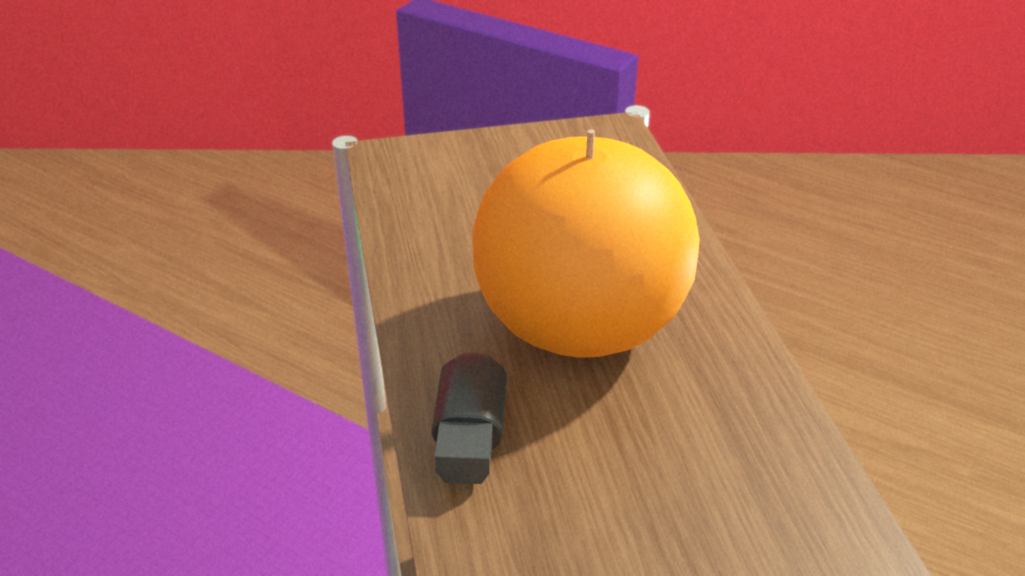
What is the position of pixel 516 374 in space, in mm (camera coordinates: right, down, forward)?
(1, 31, 372)

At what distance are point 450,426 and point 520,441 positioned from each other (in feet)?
0.094

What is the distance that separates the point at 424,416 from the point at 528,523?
0.192ft

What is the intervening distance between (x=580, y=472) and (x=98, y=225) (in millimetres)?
2996

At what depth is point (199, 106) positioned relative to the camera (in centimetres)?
328.2

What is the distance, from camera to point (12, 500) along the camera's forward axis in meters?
1.037

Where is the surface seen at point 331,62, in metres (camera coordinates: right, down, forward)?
(-0.566, -0.706, 3.182)

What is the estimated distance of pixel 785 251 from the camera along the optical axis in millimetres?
2944

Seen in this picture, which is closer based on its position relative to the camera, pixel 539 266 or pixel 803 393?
pixel 539 266

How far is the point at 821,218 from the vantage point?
10.087 ft

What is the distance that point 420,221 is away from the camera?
0.448 metres

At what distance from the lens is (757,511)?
32.3 cm

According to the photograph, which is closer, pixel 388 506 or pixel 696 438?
pixel 696 438

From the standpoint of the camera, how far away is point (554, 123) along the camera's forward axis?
20.32 inches

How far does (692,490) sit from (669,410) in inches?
1.43

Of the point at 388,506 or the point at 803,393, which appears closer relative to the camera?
the point at 803,393

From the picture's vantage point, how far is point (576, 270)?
331 millimetres
